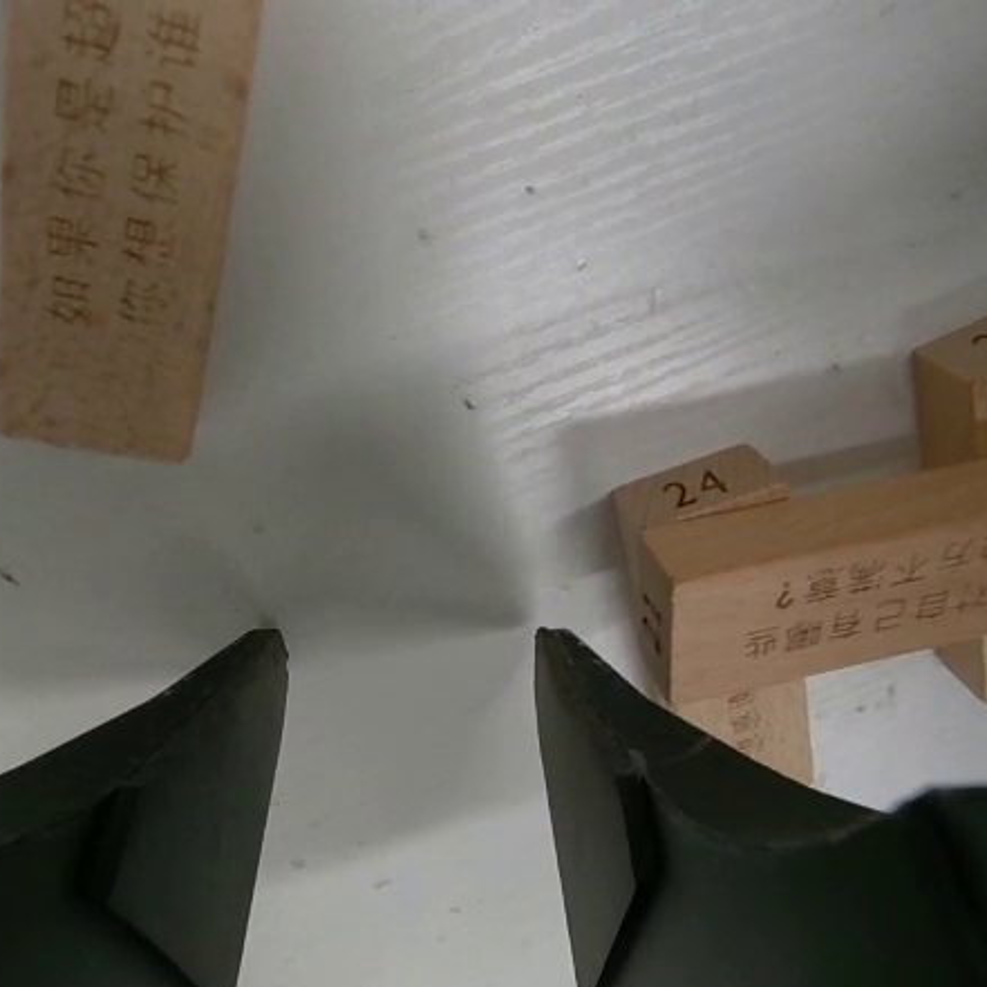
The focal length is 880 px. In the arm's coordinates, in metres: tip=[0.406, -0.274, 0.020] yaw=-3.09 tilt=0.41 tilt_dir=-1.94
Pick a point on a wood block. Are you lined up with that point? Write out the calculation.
Wood block: at (126, 90)
Spot straight below the gripper: (400, 631)
Error right in the image ≈ -0.030 m
Error up in the image ≈ 0.086 m
Image right, in the arm's axes = (cos(yaw), sin(yaw)) = (cos(-3.09), sin(-3.09)) = (-0.999, -0.052)
Image up, in the arm's axes = (-sin(yaw), cos(yaw)) = (0.052, -0.999)
Move = error right * image right + error up * image up = -0.030 * (-0.999, -0.052) + 0.086 * (0.052, -0.999) = (0.034, -0.084) m
New position = tip + move = (0.406, -0.274) + (0.034, -0.084) = (0.440, -0.358) m
Distance to move = sqrt(0.034^2 + (-0.084)^2) = 0.091 m
Lined up (within 0.02 m)? 0.091 >= 0.02, so no
